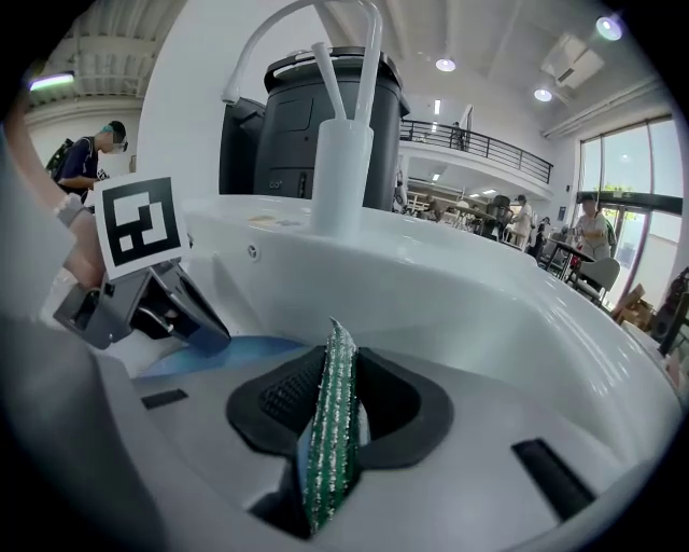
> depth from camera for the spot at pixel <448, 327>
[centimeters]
I'd estimate 12.0cm.
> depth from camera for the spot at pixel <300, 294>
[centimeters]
I'd estimate 17.6cm.
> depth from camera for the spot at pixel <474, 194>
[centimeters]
I'd estimate 411.4cm.
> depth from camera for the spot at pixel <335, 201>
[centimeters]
I'd estimate 14.8cm.
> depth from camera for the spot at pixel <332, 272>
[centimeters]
I'd estimate 15.5cm.
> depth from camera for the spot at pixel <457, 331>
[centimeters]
I'd estimate 11.8cm.
